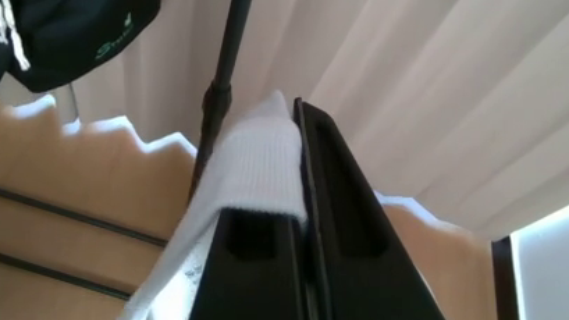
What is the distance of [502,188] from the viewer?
133.8 centimetres

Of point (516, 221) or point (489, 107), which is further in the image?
point (516, 221)

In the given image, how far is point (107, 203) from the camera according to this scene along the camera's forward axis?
4.194 feet

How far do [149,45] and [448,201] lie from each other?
3.339ft

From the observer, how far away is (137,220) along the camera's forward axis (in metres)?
1.281

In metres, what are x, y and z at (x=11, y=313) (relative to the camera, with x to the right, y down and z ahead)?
(-0.669, 0.377, 1.081)

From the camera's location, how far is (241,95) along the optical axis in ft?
3.959

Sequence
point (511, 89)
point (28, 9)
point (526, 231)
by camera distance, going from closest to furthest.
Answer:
point (28, 9), point (511, 89), point (526, 231)

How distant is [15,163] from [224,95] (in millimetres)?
996

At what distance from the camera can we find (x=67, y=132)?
4.428 feet

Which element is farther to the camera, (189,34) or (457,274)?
(457,274)

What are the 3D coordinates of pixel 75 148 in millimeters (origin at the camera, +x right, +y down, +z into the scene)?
(-634, -35, 1332)

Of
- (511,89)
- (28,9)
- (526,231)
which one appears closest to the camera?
(28,9)

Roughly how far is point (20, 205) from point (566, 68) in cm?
135.8

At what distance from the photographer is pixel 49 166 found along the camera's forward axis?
4.202ft

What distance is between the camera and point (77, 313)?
1.125 meters

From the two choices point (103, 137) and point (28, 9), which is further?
point (103, 137)

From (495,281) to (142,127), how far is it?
4.013 feet

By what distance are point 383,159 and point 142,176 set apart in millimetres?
719

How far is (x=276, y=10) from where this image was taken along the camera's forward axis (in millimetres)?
983

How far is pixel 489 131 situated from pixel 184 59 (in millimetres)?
785

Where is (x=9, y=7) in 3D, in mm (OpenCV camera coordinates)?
(-322, -177, 497)

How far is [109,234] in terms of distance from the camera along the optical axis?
124.1 cm
